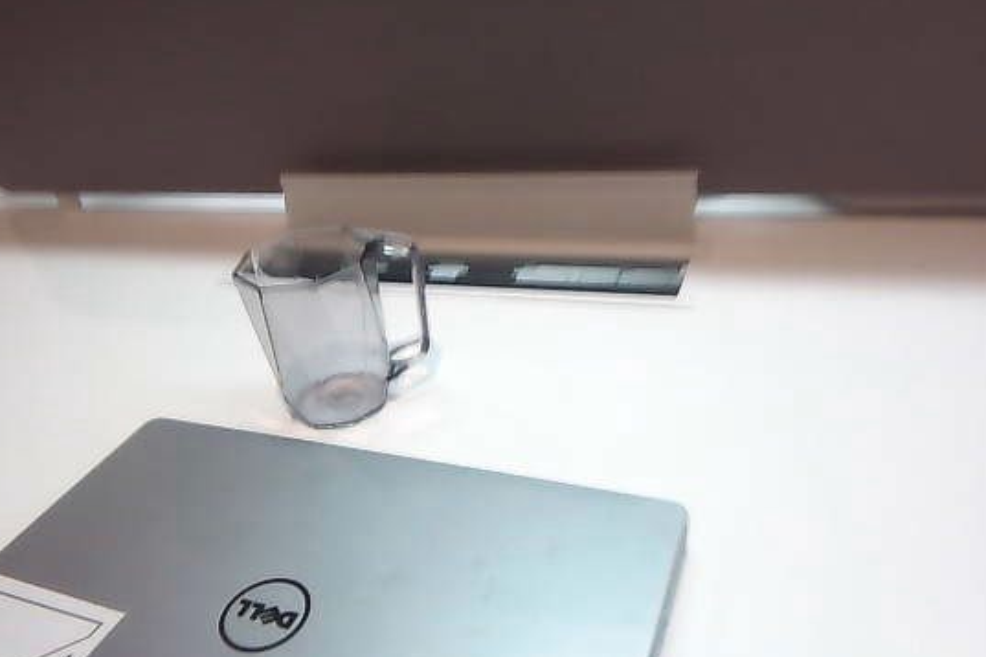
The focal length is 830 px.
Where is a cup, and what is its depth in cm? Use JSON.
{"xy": [307, 287], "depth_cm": 45.1}
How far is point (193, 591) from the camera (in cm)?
38.4
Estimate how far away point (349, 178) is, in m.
0.738
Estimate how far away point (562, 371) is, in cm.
52.7
